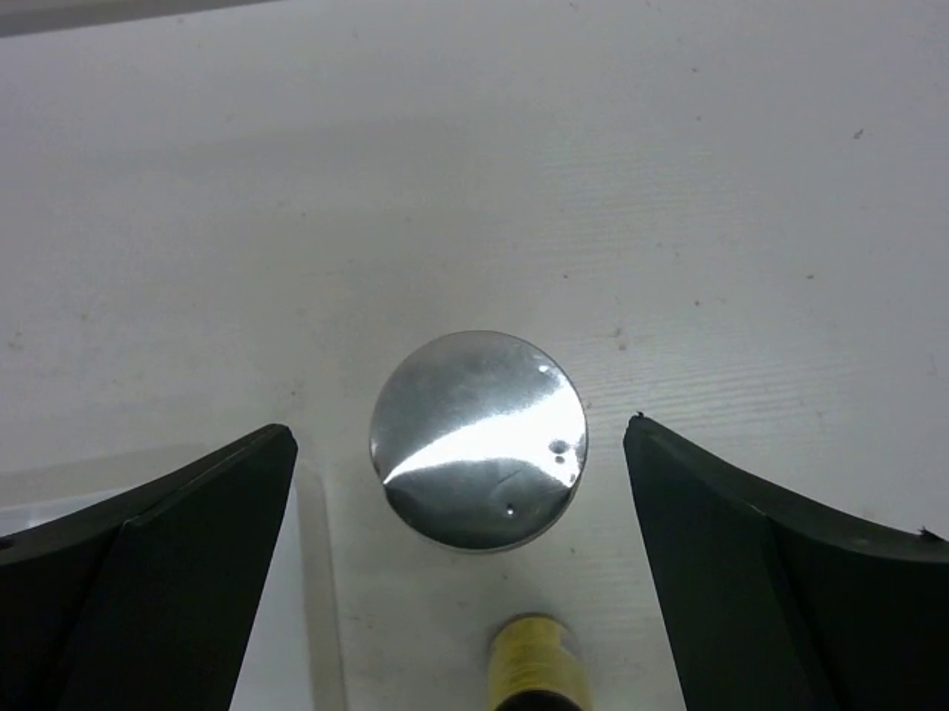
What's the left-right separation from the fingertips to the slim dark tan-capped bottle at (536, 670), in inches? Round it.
Right 1 inch.
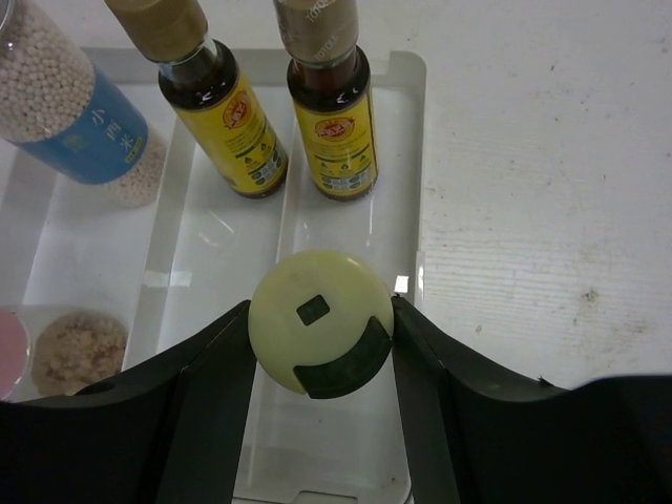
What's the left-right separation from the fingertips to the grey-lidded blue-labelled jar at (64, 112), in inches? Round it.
Left 5 inches.
